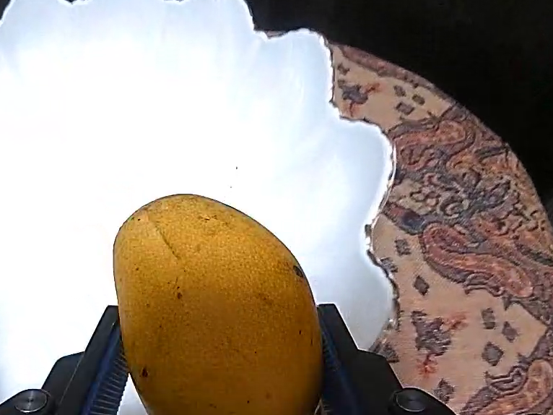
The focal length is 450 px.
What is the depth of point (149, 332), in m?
0.095
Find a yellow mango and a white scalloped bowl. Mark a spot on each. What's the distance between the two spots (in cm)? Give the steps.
Yellow mango: at (217, 330), depth ~ 9.1 cm
White scalloped bowl: at (40, 105), depth ~ 24.3 cm
Difference in the image plane ~ 13.2 cm
Depth difference = 24.3 - 9.1 = 15.2 cm
Distance = sqrt(difference in the image plane**2 + depth difference**2) = sqrt(13.2**2 + 15.2**2) = 20.1 cm
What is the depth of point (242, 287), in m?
0.096
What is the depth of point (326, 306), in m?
0.110
